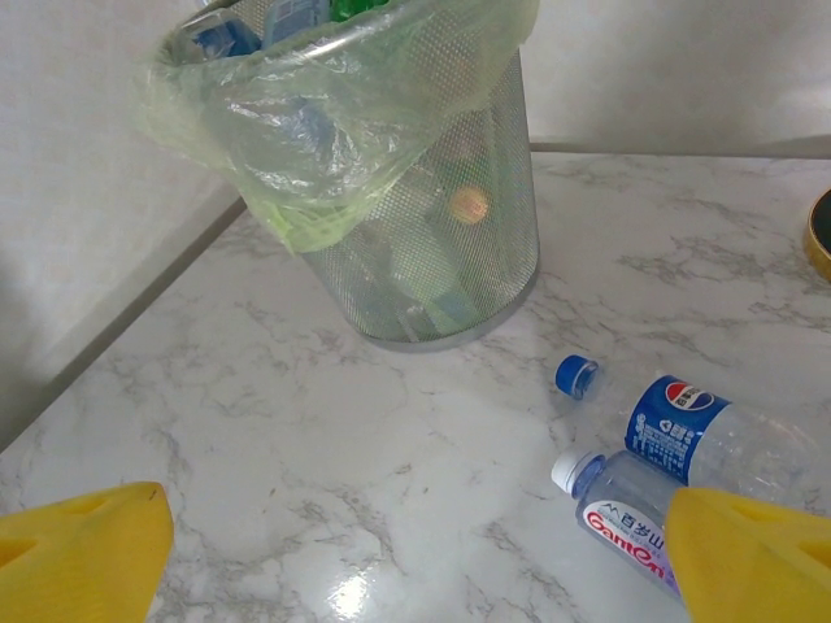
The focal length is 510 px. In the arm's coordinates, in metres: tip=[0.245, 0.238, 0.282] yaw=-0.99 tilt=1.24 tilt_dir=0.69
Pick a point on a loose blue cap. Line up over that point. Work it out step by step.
Loose blue cap: at (575, 375)
Spot straight below the gripper: below the image
Error right in the image ≈ 0.045 m
Error up in the image ≈ 0.195 m
Image right, in the arm's axes = (cos(yaw), sin(yaw)) = (cos(-0.99), sin(-0.99)) = (0.549, -0.836)
Image up, in the arm's axes = (-sin(yaw), cos(yaw)) = (0.836, 0.549)
Move = error right · image right + error up · image up = 0.045 · (0.549, -0.836) + 0.195 · (0.836, 0.549) = (0.188, 0.069) m
New position = tip + move = (0.245, 0.238) + (0.188, 0.069) = (0.433, 0.307) m
Length of the move = √(0.188² + 0.069²) = 0.200 m
Lined up to begin with (within 0.02 m)? 0.200 ≥ 0.02, so no
